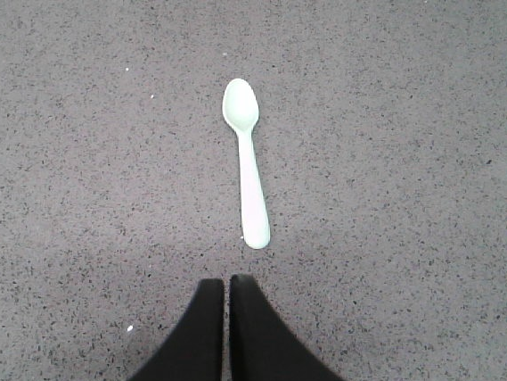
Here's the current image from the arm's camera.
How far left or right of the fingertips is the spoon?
Right: 19 millimeters.

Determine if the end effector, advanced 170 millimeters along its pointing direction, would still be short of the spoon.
Yes.

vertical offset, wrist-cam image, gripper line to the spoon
Up: 3 millimeters.

